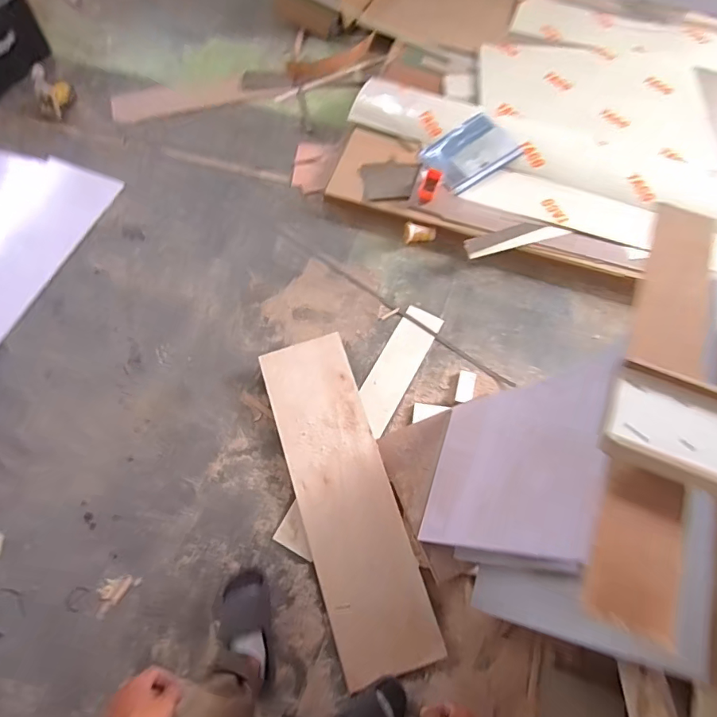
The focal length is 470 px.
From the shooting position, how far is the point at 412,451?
1265 mm

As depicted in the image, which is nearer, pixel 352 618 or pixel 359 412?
pixel 352 618

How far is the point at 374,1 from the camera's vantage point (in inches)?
81.94

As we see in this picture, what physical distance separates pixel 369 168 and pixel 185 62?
41.54 inches

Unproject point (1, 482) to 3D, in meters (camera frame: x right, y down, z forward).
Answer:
(-0.948, 0.329, 1.232)

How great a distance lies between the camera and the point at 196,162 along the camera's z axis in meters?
1.789

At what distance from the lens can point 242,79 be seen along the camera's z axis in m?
1.987

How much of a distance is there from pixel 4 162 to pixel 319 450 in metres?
1.530

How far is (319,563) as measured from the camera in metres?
1.183

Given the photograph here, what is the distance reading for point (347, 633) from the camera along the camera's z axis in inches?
44.28

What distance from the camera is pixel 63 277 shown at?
5.045 feet

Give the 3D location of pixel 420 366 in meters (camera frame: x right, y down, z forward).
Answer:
(0.190, 0.025, 1.422)

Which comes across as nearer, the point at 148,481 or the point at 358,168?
the point at 148,481

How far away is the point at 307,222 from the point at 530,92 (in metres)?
0.992

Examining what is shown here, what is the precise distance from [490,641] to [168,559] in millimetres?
834

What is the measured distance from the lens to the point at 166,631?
3.688ft

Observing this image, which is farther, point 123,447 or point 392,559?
point 123,447

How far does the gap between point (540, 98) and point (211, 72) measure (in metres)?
1.360

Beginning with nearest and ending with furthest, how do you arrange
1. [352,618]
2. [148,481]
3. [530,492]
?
1. [530,492]
2. [352,618]
3. [148,481]

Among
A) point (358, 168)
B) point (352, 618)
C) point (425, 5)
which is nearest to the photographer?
point (352, 618)

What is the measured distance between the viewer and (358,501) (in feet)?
4.022

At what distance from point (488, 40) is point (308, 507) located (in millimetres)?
1940

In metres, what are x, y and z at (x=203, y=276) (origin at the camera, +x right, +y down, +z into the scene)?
(-0.521, -0.275, 1.574)
